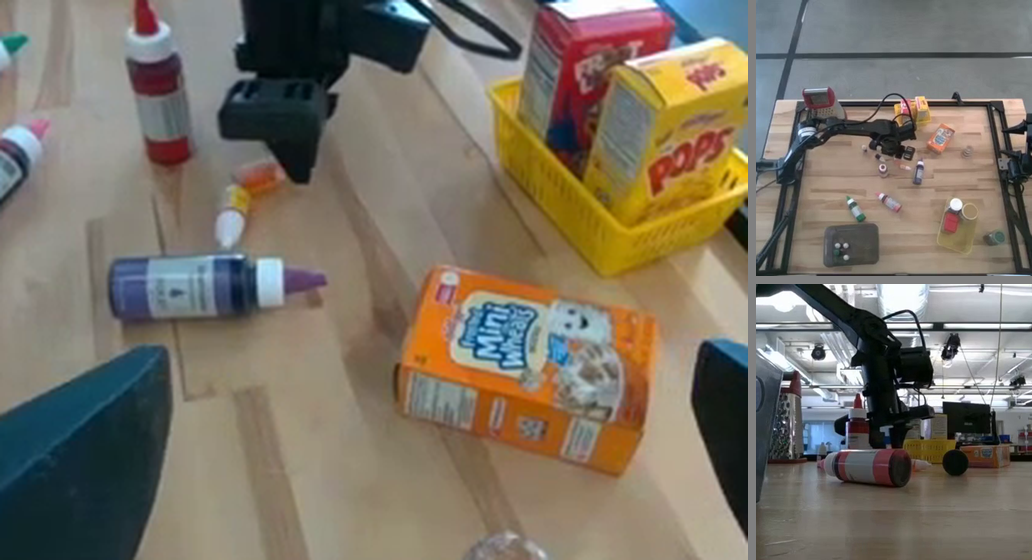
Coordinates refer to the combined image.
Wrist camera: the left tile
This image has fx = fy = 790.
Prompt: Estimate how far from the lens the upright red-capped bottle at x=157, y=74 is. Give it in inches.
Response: about 19.5 inches

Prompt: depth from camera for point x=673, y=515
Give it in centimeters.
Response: about 38.9 centimeters

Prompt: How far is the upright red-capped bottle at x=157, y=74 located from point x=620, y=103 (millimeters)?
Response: about 281 millimeters

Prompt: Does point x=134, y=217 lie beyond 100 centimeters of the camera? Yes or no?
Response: no

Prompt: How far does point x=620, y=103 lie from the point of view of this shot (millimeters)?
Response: about 426 millimeters

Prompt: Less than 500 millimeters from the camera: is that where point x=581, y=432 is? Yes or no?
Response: yes

